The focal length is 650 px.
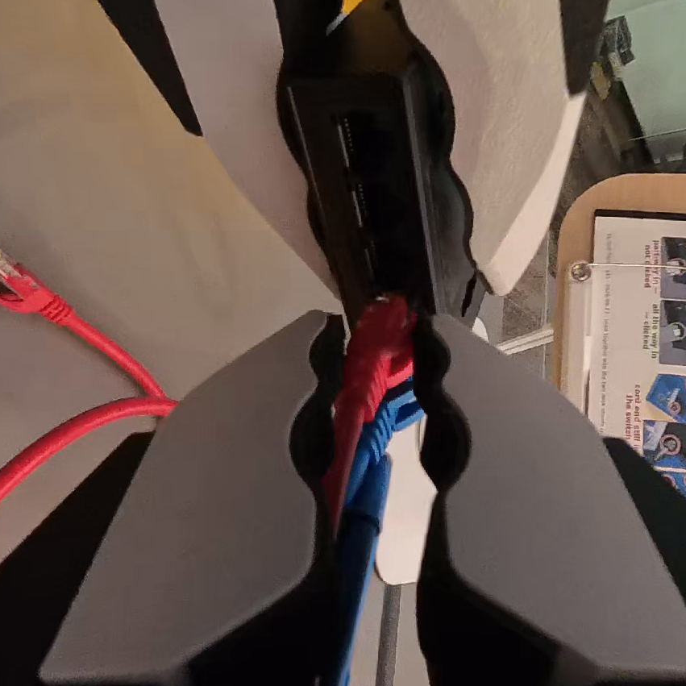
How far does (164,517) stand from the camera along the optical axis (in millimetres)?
82

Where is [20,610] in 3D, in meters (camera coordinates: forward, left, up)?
(0.072, 0.034, -0.029)

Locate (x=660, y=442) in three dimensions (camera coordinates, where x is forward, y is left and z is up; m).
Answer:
(0.369, -0.189, -0.060)

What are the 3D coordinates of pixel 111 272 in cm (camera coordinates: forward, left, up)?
(29.3, 9.9, 3.0)

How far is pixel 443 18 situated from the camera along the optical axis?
11.1 centimetres

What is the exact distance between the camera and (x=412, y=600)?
491 millimetres

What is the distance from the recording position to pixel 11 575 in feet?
0.248

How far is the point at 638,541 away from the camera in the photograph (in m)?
0.074

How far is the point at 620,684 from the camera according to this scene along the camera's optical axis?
0.060m

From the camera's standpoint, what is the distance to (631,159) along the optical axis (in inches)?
185.21

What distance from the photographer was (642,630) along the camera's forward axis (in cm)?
6.5

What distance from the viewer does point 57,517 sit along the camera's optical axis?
0.083 meters
